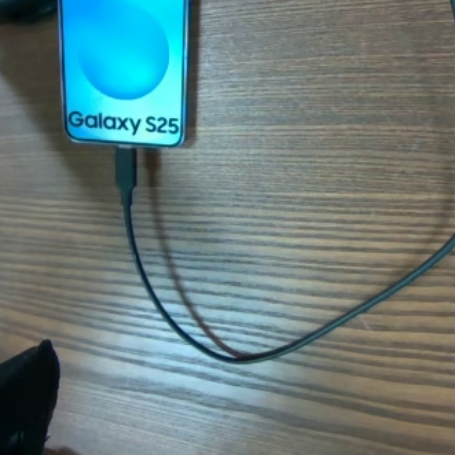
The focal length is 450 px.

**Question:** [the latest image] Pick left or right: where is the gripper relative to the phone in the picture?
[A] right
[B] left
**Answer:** [A]

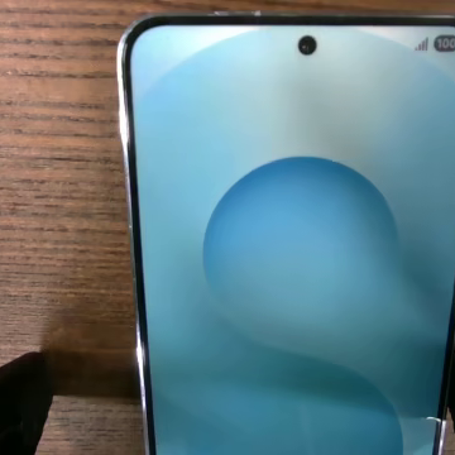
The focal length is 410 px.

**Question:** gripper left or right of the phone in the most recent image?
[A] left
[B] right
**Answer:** [A]

